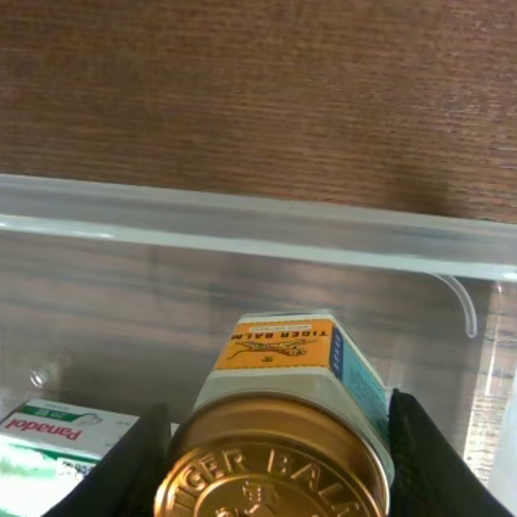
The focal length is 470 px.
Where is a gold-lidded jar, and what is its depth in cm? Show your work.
Position in the image: (272, 458)
Edge pixels: (170, 454), (375, 454)
Span in pixels = 375 − 170 = 205 px
Actual span ≈ 3.2 cm
Depth = focal length × actual span / span in pixels = 470 × 3.2 / 205 = 7.3 cm
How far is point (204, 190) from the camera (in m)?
0.151
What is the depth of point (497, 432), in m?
0.157
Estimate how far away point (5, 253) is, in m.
0.158
